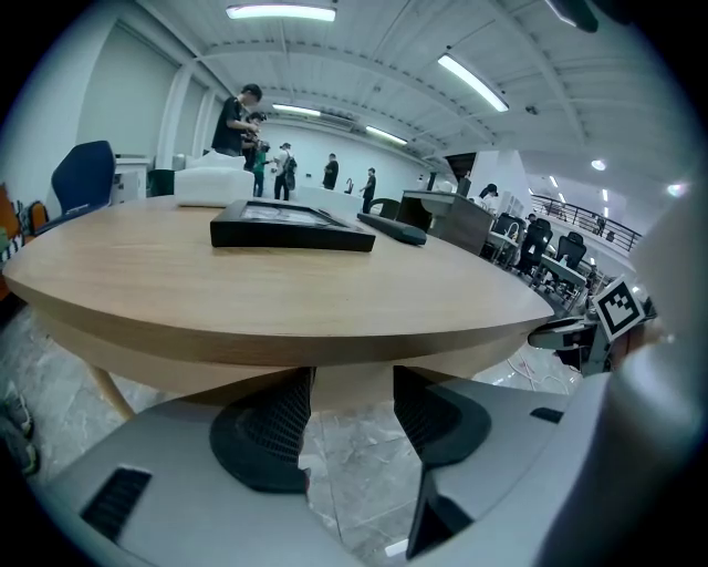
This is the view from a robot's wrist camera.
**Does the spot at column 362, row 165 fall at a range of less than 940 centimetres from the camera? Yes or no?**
Yes

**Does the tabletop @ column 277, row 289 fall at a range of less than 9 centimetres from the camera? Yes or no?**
Yes

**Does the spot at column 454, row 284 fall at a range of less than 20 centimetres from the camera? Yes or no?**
Yes

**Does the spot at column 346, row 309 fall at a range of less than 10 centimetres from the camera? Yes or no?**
Yes

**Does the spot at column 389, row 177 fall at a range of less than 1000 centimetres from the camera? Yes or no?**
Yes

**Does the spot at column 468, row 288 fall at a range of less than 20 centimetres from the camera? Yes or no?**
Yes

